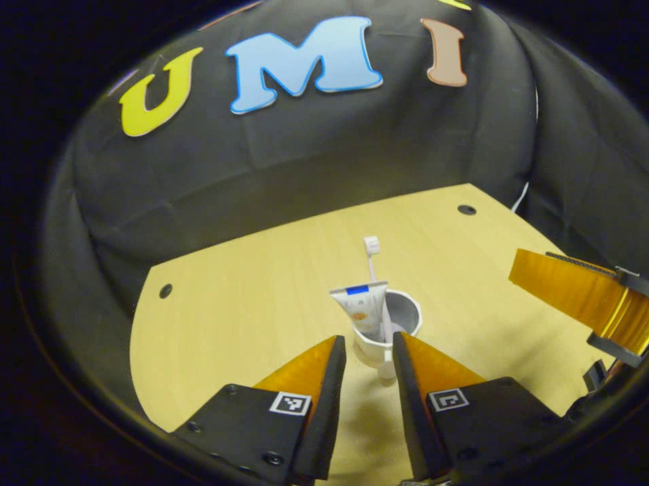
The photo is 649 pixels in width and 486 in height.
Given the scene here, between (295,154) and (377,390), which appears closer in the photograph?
(377,390)

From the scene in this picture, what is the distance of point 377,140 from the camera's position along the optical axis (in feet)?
1.515

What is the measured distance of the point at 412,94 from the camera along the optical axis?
1.137 ft

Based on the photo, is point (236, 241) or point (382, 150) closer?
point (382, 150)

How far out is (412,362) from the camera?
0.087 meters

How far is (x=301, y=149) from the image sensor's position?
46.9cm

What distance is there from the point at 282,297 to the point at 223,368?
0.206 meters

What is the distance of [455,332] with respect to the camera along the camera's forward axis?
0.272 m

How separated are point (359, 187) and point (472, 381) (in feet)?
1.786

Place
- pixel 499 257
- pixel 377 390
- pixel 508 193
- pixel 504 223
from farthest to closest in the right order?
pixel 508 193, pixel 504 223, pixel 499 257, pixel 377 390

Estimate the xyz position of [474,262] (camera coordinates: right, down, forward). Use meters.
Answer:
(0.311, 0.048, 0.365)

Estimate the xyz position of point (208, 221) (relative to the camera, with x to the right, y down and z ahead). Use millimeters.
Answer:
(-344, -72, 562)

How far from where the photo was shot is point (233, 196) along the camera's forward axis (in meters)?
0.527

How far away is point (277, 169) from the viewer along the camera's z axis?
0.496 m

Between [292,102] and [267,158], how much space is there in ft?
0.544

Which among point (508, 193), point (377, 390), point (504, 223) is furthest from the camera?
point (508, 193)

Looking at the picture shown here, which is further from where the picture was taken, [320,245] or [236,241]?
[236,241]

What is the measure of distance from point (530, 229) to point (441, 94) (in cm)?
46.5

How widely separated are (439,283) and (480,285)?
0.086 metres

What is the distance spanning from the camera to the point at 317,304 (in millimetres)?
380

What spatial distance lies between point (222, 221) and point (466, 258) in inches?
24.98

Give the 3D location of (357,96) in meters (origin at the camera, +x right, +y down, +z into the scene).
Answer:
(0.058, -0.387, 0.381)

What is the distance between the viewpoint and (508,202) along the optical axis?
50.8 cm
